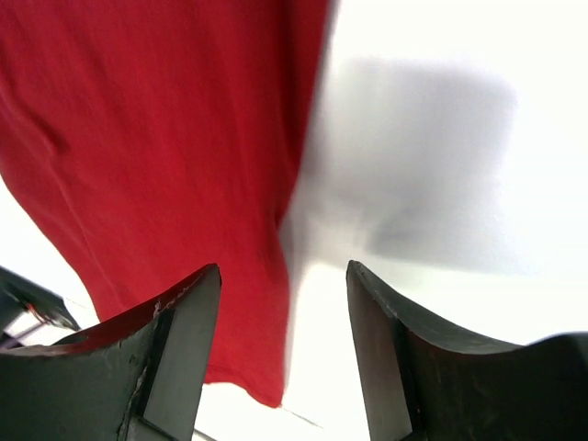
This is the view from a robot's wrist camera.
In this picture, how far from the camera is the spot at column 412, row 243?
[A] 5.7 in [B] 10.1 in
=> A
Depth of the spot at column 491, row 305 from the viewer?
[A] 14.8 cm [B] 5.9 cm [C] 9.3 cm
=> A
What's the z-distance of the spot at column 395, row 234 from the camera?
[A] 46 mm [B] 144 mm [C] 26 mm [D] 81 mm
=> B
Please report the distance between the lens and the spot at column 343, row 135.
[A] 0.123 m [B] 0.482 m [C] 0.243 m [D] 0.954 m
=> A
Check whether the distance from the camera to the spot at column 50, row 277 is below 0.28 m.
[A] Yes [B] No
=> B
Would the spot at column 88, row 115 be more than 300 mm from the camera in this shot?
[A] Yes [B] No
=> B
